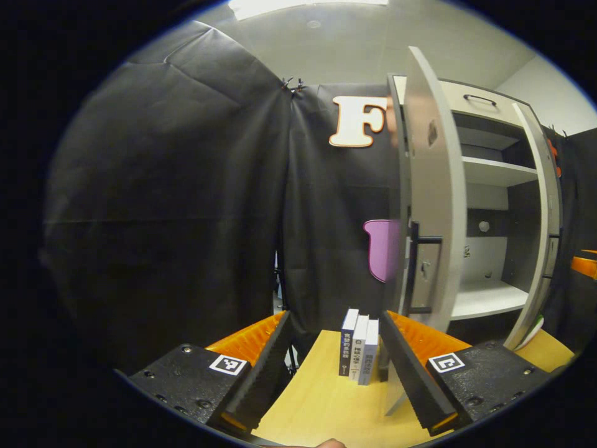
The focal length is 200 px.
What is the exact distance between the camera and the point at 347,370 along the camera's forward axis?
49.0cm

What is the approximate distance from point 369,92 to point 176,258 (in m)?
0.967

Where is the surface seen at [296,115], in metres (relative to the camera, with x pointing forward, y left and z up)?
(0.772, 0.032, 0.549)

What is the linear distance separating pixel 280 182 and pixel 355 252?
417 millimetres

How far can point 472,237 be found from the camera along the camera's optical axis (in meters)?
0.517

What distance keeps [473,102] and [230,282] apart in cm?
87.8

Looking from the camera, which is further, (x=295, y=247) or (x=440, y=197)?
(x=295, y=247)

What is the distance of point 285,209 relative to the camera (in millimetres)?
758

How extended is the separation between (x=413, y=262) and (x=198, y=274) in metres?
0.432

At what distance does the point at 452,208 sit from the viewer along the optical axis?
0.140 m

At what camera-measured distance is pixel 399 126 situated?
370mm

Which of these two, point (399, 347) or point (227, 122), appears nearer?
point (399, 347)

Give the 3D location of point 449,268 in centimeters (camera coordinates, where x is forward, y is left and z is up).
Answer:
(14.0, -13.7, -4.7)

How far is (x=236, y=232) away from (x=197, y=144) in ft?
0.913

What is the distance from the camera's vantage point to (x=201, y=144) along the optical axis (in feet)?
1.237

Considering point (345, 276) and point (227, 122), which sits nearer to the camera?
point (227, 122)

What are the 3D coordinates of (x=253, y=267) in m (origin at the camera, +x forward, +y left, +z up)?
(0.606, 0.146, -0.152)

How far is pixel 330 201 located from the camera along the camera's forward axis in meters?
0.757

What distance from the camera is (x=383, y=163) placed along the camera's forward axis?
0.674 metres

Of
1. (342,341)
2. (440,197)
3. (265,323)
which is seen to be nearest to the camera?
(265,323)

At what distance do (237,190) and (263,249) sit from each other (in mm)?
243

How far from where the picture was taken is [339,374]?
0.492m

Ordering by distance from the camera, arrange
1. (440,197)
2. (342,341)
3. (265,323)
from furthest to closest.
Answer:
(342,341) → (440,197) → (265,323)
